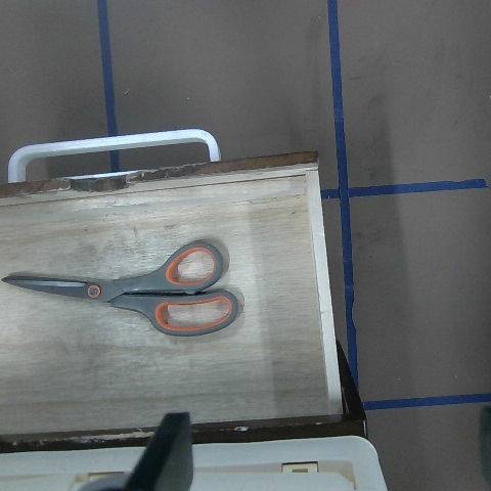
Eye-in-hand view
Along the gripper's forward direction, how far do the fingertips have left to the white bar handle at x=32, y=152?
roughly 234 millimetres
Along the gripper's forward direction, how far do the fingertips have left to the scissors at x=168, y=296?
roughly 249 millimetres
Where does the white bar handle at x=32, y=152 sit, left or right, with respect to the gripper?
left
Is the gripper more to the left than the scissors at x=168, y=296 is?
no
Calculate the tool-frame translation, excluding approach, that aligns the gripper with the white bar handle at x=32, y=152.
left 227 millimetres, up 112 millimetres
